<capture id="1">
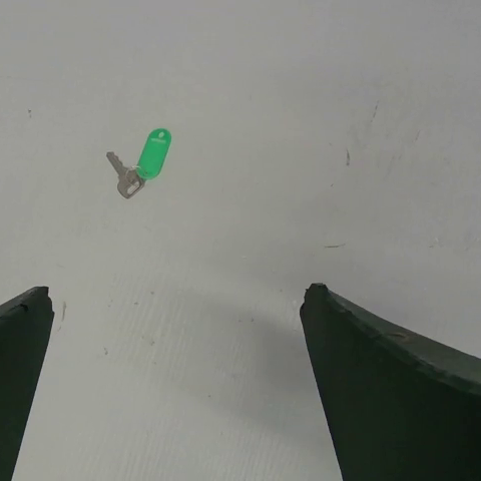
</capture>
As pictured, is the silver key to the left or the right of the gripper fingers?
Left
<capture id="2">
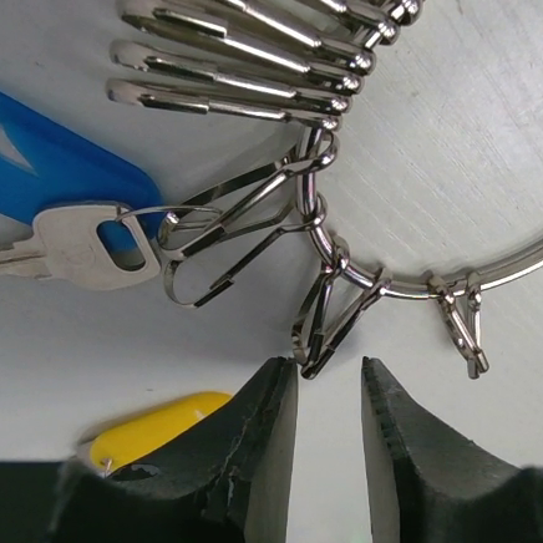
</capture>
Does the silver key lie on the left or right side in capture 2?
Left
